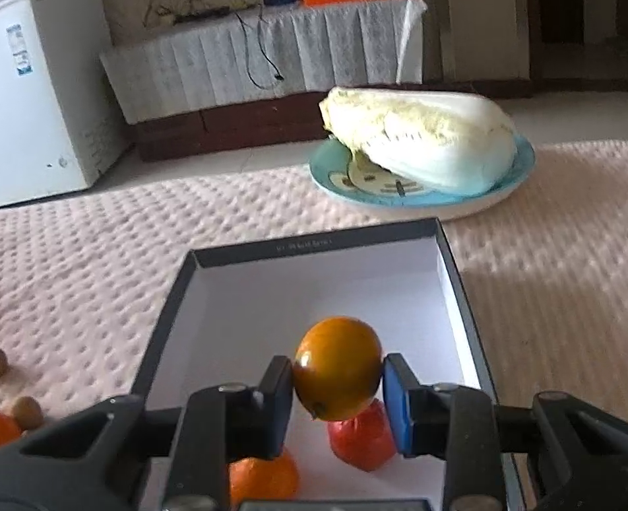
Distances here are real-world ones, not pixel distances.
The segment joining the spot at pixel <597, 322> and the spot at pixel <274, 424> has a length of 246 mm.
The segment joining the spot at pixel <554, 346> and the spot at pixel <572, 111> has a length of 1918 mm.
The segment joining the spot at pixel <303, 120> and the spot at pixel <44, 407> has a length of 1565 mm.
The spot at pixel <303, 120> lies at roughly 1727 mm from the camera.
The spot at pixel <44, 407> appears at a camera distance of 284 mm.
